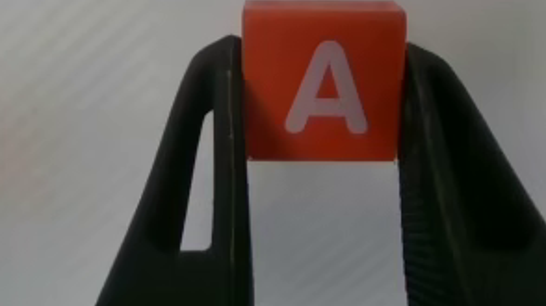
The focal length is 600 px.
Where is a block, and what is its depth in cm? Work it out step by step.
Location: (322, 47)
Edges: (324, 2), (324, 160)
Apparent size = 160 − 2 = 158 px
True size ≈ 3.0 cm
Depth = focal length × true size / apparent size = 600 × 3.0 / 158 = 11.4 cm
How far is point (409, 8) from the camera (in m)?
0.15
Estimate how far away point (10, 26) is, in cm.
14.9
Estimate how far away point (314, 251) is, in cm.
16.5
